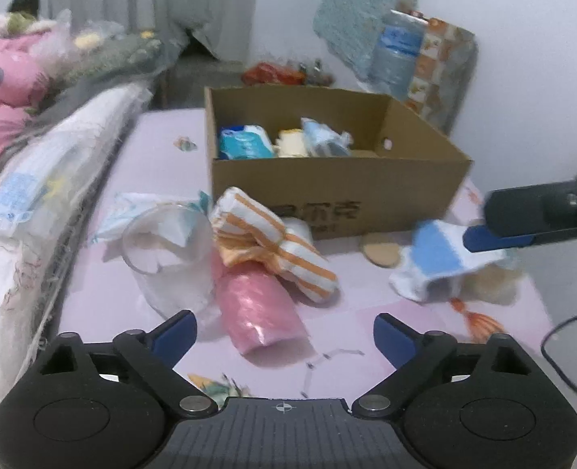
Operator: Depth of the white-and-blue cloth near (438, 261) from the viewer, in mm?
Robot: ~295mm
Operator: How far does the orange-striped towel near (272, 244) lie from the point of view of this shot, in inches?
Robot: ~9.2in
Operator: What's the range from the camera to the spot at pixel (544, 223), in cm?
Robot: ~8.6cm
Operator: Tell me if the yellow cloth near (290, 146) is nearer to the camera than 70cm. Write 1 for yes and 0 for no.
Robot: 1
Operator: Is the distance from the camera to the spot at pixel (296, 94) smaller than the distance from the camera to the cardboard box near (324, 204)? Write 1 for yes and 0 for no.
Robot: 0
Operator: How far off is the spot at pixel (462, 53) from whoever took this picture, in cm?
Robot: ~81.7cm
